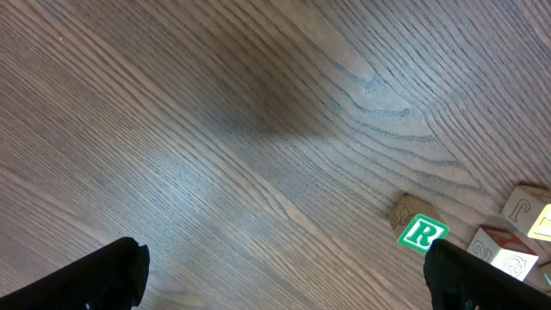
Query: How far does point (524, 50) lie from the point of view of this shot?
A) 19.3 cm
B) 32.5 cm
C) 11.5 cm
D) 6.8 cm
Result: A)
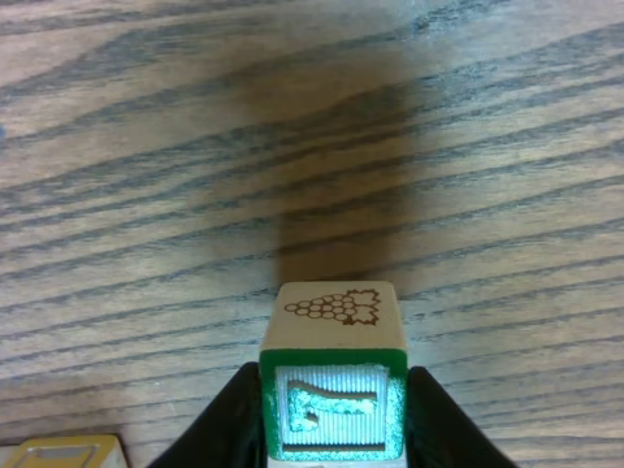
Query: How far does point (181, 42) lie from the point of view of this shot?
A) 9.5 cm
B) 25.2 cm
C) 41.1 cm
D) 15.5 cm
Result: A)
